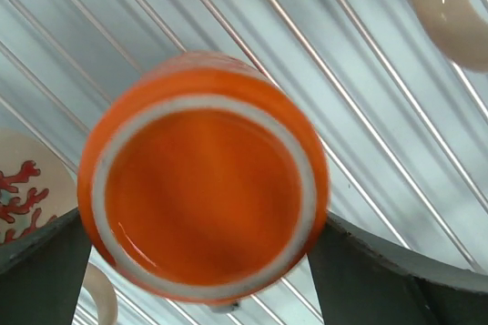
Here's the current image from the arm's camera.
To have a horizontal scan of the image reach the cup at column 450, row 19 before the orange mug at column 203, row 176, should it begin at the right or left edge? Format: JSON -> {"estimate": "right"}
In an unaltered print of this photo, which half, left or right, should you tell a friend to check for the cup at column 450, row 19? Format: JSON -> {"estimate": "right"}
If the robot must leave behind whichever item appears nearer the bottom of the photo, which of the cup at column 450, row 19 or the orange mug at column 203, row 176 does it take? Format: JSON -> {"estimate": "the cup"}
